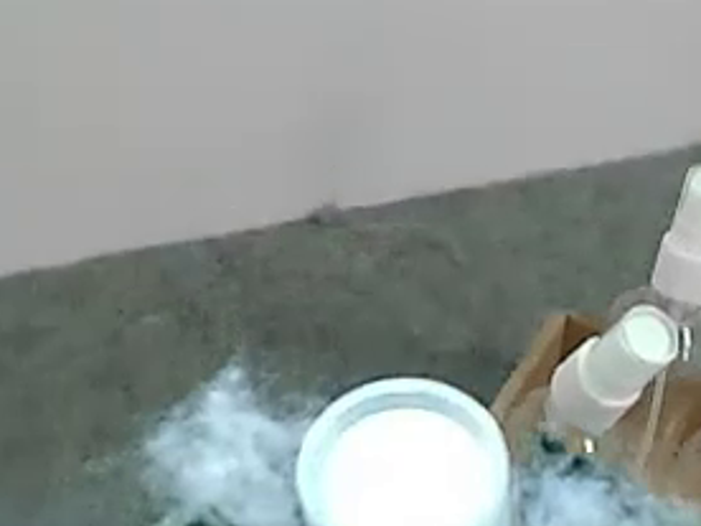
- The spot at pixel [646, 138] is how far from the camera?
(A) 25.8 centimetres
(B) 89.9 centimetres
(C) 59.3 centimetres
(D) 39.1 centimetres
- (C)
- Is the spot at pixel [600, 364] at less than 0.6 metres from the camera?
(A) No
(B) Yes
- (B)
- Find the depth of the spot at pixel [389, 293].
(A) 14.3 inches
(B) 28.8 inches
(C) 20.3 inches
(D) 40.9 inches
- (C)
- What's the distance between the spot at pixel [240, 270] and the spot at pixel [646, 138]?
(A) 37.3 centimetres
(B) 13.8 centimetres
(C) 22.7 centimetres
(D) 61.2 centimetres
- (C)
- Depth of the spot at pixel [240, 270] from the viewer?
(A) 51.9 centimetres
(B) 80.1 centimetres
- (A)
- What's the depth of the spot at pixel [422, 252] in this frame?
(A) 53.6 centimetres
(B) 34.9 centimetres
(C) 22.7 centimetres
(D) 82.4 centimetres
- (A)
